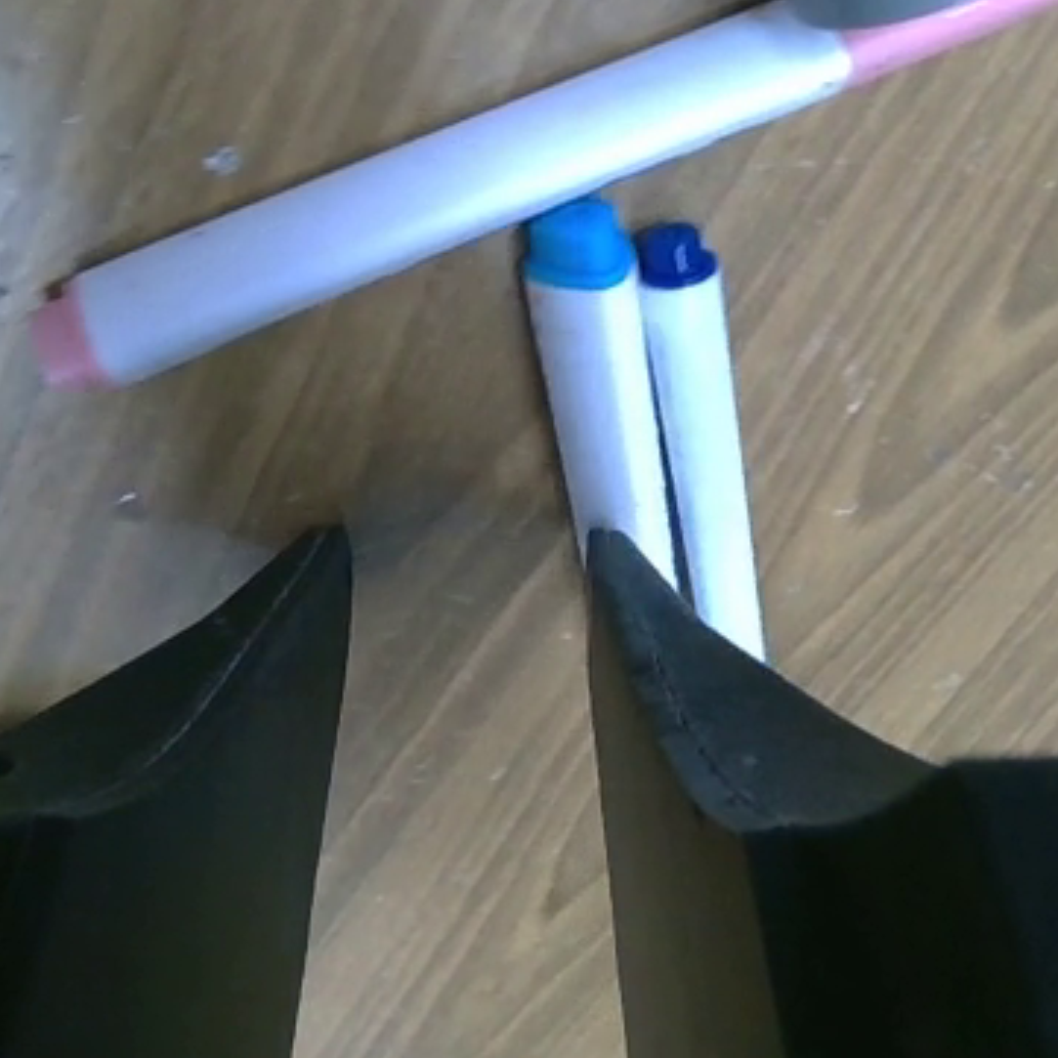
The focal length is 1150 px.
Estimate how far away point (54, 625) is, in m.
0.147
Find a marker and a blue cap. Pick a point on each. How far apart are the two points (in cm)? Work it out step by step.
Marker: at (687, 326), depth ≈ 13.8 cm
Blue cap: at (575, 244), depth ≈ 13.0 cm
Offset in the image plane ≈ 1.6 cm
Depth offset = 13.8 − 13.0 = 0.8 cm
Distance = √(offset in the image plane² + depth offset²) = √(1.6² + 0.8²) = 1.8 cm
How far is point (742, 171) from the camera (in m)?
0.141
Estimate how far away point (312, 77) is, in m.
0.123
